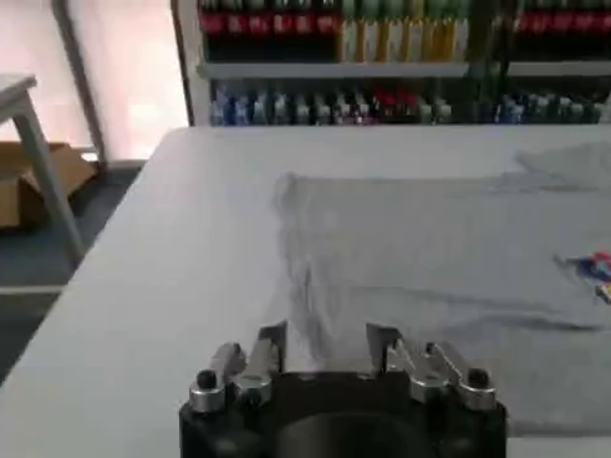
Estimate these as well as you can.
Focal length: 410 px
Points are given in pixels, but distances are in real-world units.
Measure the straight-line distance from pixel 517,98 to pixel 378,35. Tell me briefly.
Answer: The distance from pixel 517,98 to pixel 378,35 is 0.616 metres.
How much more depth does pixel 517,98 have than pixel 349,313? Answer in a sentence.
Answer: Seen from the camera, pixel 517,98 lies further off than pixel 349,313 by about 1.200 metres.
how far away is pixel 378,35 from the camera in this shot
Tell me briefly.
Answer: The depth of pixel 378,35 is 1.330 metres.
